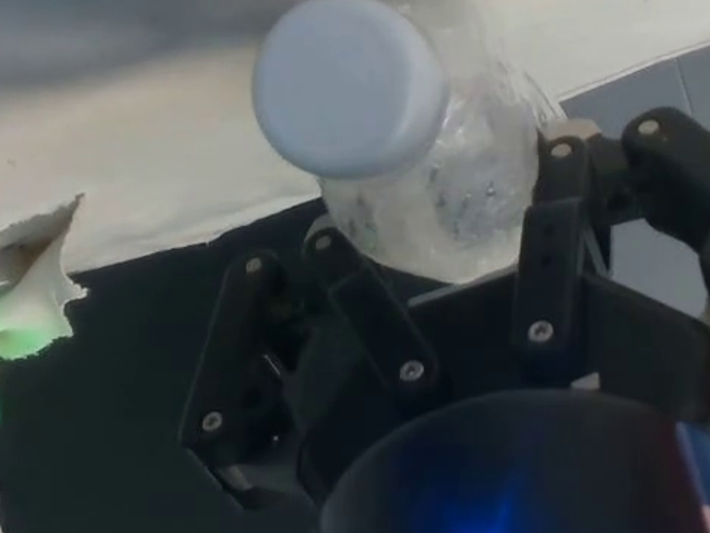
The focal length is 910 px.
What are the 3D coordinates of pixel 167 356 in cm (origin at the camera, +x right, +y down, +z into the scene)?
(-21.3, 10.2, 103.8)

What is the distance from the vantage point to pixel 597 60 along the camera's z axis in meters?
0.556

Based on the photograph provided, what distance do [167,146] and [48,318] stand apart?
0.251 metres

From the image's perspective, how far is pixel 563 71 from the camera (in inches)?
21.71

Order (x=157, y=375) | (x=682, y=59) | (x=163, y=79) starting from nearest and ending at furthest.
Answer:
(x=163, y=79) → (x=157, y=375) → (x=682, y=59)

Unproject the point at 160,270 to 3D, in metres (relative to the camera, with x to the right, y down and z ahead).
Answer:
(-0.224, 0.004, 1.047)

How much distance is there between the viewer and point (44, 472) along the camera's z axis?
3.144 feet

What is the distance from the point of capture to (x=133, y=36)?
0.212m

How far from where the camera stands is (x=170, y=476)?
3.345ft

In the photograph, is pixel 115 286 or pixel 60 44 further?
pixel 115 286

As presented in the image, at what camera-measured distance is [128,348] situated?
40.06 inches

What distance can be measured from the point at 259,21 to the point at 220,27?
11 mm

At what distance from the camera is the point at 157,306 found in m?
1.038

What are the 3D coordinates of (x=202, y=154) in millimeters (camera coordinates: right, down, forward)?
(-69, -51, 414)

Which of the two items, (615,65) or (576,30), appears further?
(615,65)

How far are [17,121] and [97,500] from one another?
2.665 feet

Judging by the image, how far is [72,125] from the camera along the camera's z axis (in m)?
0.279

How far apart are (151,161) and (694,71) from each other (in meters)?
1.073

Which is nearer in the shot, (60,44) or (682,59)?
(60,44)

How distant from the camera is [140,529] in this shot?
1.010 metres

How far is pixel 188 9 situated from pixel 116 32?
17 mm

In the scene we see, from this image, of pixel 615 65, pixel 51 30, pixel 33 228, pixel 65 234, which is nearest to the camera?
pixel 51 30

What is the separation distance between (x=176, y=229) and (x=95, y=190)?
34.2cm
